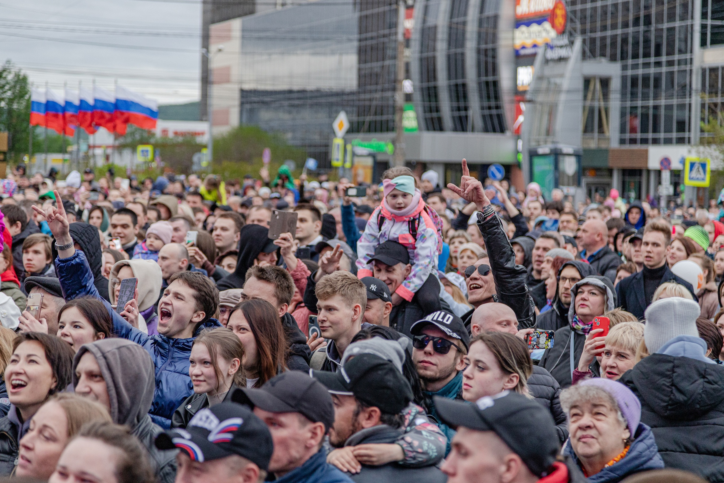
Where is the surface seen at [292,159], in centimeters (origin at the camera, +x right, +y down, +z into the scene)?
(-662, -781, 7306)

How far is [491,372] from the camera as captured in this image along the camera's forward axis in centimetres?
418

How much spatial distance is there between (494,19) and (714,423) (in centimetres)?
6007

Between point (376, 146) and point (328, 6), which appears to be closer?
point (376, 146)

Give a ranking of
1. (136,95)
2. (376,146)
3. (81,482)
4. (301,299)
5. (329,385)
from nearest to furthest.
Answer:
1. (81,482)
2. (329,385)
3. (301,299)
4. (136,95)
5. (376,146)

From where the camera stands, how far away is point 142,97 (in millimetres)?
28078

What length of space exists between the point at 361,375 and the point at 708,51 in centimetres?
5232

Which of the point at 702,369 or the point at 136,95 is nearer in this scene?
the point at 702,369

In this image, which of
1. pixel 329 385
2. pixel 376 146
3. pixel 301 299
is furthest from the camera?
pixel 376 146

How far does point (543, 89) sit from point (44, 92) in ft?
120

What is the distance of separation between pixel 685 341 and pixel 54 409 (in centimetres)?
331

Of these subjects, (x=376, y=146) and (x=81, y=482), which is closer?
(x=81, y=482)

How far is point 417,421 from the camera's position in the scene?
12.4 ft

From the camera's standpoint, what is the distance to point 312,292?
22.3 feet

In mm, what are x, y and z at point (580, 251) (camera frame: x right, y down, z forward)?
(3127, 150, 10961)

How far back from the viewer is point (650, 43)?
52906 millimetres

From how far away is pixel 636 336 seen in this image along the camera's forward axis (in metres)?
4.99

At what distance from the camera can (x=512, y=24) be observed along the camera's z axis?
2393 inches

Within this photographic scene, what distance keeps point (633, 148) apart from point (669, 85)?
15.7 feet

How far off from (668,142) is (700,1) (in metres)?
9.23

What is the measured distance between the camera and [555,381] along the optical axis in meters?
4.88

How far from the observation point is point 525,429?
2.64 m

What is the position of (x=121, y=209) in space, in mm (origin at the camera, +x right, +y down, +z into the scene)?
(-3016, -405, 9625)
